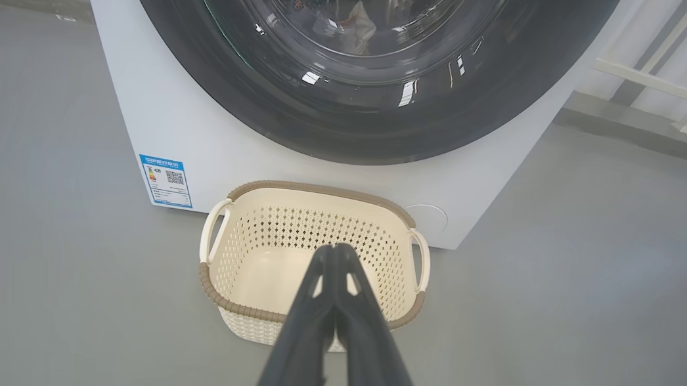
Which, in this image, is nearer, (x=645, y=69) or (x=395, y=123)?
(x=395, y=123)

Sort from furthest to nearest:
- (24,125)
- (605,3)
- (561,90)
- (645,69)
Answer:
(645,69)
(24,125)
(561,90)
(605,3)

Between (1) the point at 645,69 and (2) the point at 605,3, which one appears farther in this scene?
(1) the point at 645,69

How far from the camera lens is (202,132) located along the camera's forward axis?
43.9cm

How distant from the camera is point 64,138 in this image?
2.019ft

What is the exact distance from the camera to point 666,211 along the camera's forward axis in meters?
0.931

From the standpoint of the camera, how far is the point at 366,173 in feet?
1.590

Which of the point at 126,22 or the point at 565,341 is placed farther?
the point at 565,341

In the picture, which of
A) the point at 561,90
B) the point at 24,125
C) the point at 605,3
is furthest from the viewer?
the point at 24,125

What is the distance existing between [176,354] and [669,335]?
87.2 cm

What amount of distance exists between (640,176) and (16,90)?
1787mm

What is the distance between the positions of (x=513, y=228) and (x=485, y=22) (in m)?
0.522

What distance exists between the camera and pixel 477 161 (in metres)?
0.466

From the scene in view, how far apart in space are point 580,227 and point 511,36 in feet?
2.203

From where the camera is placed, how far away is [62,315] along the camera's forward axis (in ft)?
1.339

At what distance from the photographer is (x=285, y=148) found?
45.5 centimetres

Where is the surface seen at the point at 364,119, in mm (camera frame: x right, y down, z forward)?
(25, -85, 379)

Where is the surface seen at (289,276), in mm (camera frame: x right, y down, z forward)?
(-89, 140, 525)

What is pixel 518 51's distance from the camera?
32.1cm

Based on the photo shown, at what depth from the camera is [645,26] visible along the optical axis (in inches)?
44.39

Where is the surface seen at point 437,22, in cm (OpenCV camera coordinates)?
(10.9, -19.6, 36.7)

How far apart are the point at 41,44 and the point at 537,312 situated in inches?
49.82

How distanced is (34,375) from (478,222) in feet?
2.530
